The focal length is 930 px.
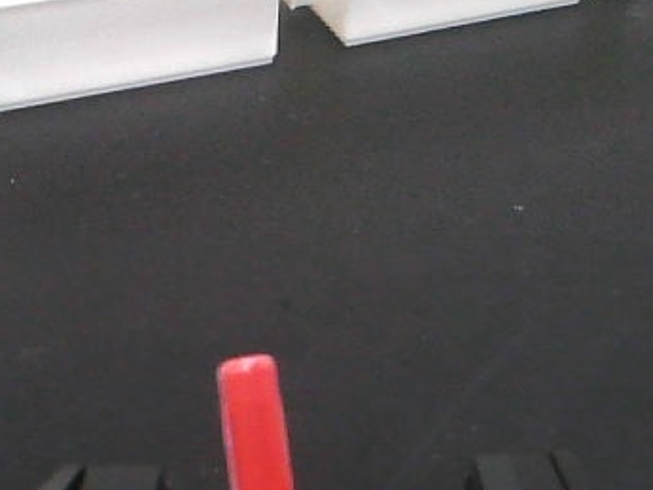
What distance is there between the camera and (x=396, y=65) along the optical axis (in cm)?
41.0

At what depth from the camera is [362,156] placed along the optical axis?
1.157ft

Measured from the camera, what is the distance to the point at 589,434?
0.806 ft

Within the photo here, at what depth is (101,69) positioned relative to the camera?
1.233 feet

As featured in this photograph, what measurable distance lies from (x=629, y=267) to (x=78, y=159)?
198 mm

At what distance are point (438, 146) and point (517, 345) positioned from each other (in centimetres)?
11.1

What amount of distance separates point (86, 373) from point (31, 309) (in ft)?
0.113

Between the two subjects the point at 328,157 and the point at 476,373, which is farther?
the point at 328,157

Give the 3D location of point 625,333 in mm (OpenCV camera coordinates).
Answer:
(88, 26, 277)

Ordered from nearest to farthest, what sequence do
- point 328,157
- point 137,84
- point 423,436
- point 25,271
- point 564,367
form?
point 423,436 < point 564,367 < point 25,271 < point 328,157 < point 137,84

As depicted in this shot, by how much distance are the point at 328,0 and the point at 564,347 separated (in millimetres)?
217

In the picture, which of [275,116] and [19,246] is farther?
[275,116]

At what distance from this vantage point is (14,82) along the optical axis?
365 millimetres

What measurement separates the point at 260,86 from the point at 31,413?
19.0 centimetres

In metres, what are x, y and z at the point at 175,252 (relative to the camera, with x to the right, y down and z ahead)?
(-0.049, 0.002, 0.304)

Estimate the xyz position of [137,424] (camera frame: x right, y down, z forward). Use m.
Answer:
(-0.050, 0.048, 0.246)

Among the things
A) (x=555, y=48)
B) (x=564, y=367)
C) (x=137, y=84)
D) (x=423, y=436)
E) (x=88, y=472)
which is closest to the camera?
(x=88, y=472)

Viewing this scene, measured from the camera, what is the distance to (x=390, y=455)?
0.238m

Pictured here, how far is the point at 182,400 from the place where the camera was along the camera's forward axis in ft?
0.830

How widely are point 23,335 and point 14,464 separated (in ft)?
0.159

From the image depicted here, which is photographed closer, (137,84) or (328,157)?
(328,157)

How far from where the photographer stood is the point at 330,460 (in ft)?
0.775

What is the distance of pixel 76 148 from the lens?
0.353m
